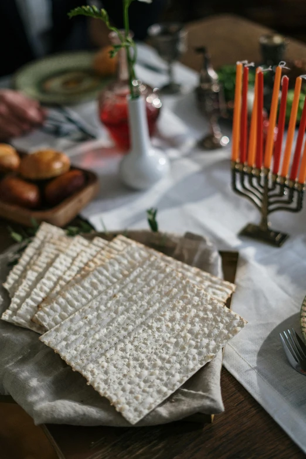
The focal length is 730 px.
Can you tell how far the sprig of herb at x=122, y=36 is from the camera?
[A] 1034 millimetres [B] 2212 millimetres [C] 484 millimetres
[A] 1034 millimetres
Can you tell how far the orange candle at x=272, y=118 is from the camera?
[A] 537 millimetres [B] 939 millimetres [C] 307 millimetres
[B] 939 millimetres
Can you tell how far the green ceramic plate at x=60, y=78 is from the camera?
[A] 7065 millimetres [B] 1494 millimetres [C] 3248 millimetres [D] 15365 millimetres
[B] 1494 millimetres
Can you tell how far the glass decanter is from the camera?
[A] 2493 millimetres [B] 1213 millimetres
[B] 1213 millimetres
Can you tell how far the spot at x=122, y=84 is from the camera?
[A] 275 millimetres [B] 585 millimetres [C] 130 millimetres [D] 1243 millimetres
[D] 1243 millimetres
Can you tell how far the white ceramic vase is from the camera?
[A] 4151 millimetres [B] 1165 millimetres [C] 2199 millimetres
[B] 1165 millimetres
I'd like the distance from the camera to the silver candlestick at x=211, y=103.
[A] 2719 millimetres [B] 5905 millimetres [C] 12827 millimetres [D] 1252 millimetres
[D] 1252 millimetres
Straight-line distance, the spot at x=122, y=84 to the spot at x=141, y=373?
[A] 577 millimetres [B] 151 millimetres [C] 369 millimetres [D] 236 millimetres
[A] 577 millimetres
